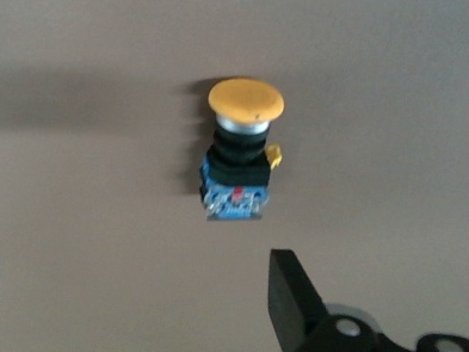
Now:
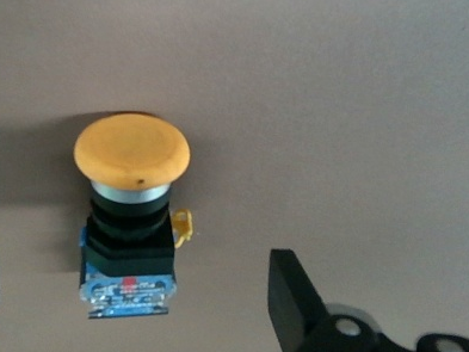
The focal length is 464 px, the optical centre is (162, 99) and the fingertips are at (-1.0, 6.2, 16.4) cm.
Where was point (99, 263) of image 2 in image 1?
[218, 177]
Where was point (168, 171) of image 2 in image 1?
[273, 112]
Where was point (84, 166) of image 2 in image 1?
[214, 107]
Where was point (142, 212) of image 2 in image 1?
[251, 141]
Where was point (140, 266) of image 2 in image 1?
[246, 180]
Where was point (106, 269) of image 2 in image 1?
[223, 181]
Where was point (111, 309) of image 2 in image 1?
[223, 213]
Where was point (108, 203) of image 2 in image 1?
[226, 133]
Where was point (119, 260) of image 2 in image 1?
[233, 175]
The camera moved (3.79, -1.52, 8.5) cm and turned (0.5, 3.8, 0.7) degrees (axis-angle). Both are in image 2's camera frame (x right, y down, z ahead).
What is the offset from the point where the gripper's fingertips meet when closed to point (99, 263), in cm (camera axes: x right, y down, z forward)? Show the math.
Match in image 1: (218, 177)
Lens distortion: small
With the camera's turn undone = (218, 177) rotated by (-0.5, -3.8, -0.7) degrees = (188, 180)
Parallax in x = 188 - 99 = 89 px
Pixels from centre = 188 - 162 = 26 px
Depth = (focal length * move right - pixels from centre * move ahead) / parallax = (464 * 3.79 - 26 * 8.5) / 89 = (1758.56 - 221) / 89 = 1537.56 / 89 = 17.3 cm
Right of the camera = (x - centre x) * depth / focal length = (99 - 162) * 17.3 / 464 = -2.3 cm
Down from the camera = (y - centre y) * depth / focal length = (263 - 99) * 17.3 / 464 = 6.1 cm
From the fingertips = (right, down, depth) - fingertips = (-2.3, 6.1, 17.3) - (-1.0, 6.2, 16.4) = (-1.3, -0.1, 0.9) cm
Between the fingers? maybe
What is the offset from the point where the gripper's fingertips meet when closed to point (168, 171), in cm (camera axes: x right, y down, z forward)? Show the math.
Match in image 1: (273, 112)
Lens distortion: small
With the camera's turn undone = (273, 112) rotated by (-0.5, -3.8, -0.7) degrees = (241, 115)
Parallax in x = 241 - 168 = 73 px
Pixels from centre = 241 - 162 = 79 px
Depth = (focal length * move right - pixels from centre * move ahead) / parallax = (464 * 3.79 - 79 * 8.5) / 73 = (1758.56 - 671.5) / 73 = 1087.06 / 73 = 14.9 cm
Right of the camera = (x - centre x) * depth / focal length = (168 - 162) * 14.9 / 464 = 0.2 cm
Down from the camera = (y - centre y) * depth / focal length = (171 - 99) * 14.9 / 464 = 2.3 cm
From the fingertips = (right, down, depth) - fingertips = (0.2, 2.3, 14.9) - (-1.0, 6.2, 16.4) = (1.2, -3.9, -1.5) cm
Between the fingers? no
